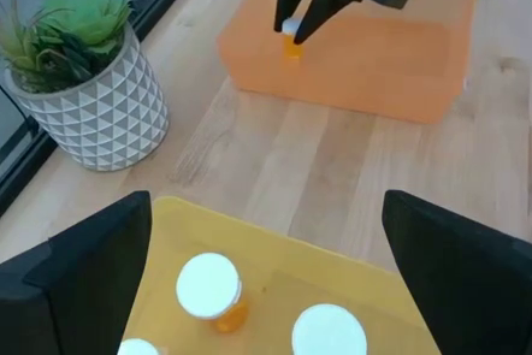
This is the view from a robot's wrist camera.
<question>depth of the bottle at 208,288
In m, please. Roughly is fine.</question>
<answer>Approximately 0.27 m.</answer>
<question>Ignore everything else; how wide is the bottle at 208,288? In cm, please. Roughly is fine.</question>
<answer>Approximately 4 cm.</answer>
